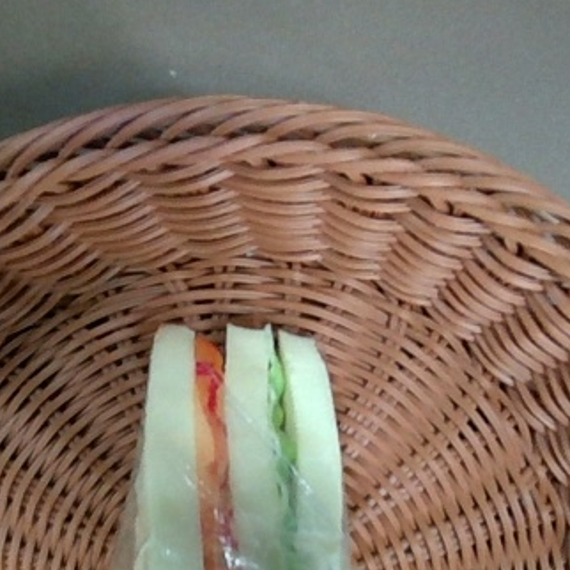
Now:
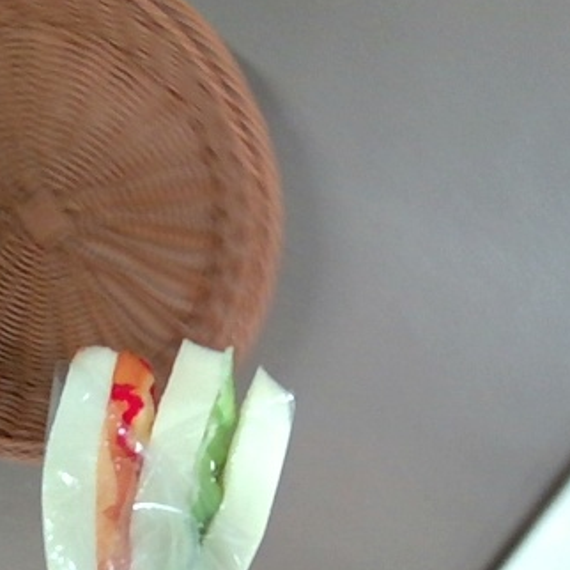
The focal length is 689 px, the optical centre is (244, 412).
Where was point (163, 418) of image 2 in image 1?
moved
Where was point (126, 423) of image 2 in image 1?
moved
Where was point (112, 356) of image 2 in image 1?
moved
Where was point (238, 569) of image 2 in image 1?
moved
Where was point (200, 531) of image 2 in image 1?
moved
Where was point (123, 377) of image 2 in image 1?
moved
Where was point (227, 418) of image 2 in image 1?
moved
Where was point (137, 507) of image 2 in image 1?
moved
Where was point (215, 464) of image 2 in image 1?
moved
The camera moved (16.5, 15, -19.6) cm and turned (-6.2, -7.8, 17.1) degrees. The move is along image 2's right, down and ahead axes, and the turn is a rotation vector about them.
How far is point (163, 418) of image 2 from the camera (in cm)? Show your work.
Match in image 1: it moved, so can't triangulate
Estimated depth: about 15.8 cm
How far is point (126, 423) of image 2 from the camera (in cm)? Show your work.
Match in image 1: it moved, so can't triangulate
Estimated depth: about 15.3 cm
